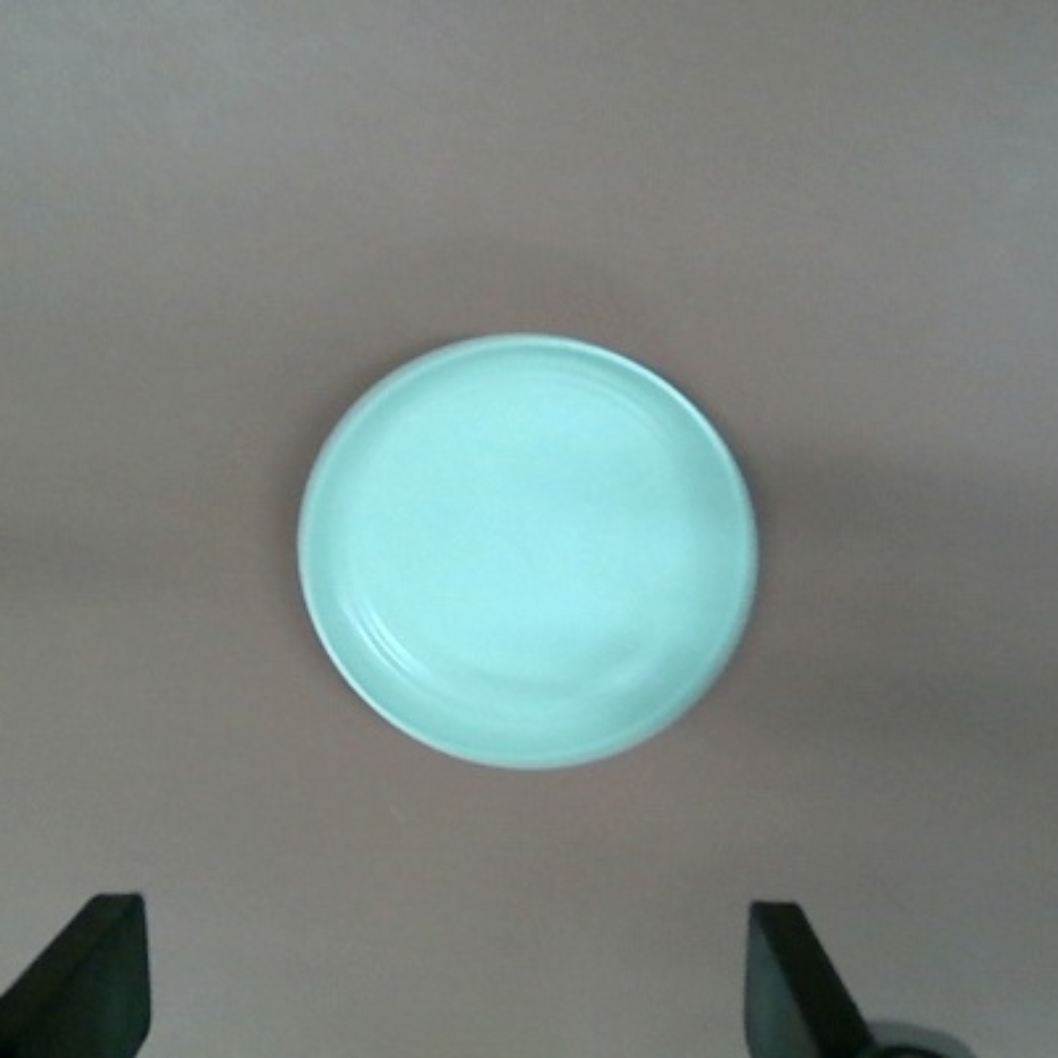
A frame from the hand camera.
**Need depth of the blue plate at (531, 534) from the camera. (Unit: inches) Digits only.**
18.3

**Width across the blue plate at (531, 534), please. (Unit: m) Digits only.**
0.201

